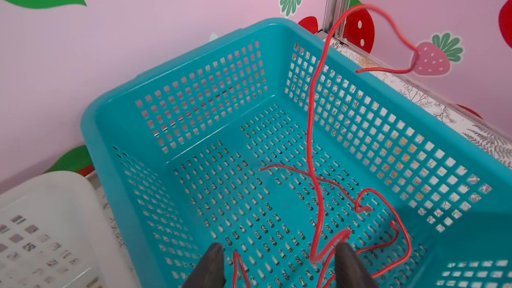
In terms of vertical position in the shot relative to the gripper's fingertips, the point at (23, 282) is further down.
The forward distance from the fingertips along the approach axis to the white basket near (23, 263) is 7.9 cm.
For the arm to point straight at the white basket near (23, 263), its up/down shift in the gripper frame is 11.6 cm down.
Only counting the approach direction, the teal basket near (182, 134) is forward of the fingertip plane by 21.8 cm.
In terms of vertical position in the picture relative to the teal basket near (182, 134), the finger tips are further down.
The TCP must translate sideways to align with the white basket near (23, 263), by 21.3 cm left.
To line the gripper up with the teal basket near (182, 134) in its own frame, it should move 12.1 cm left and 8.6 cm down.
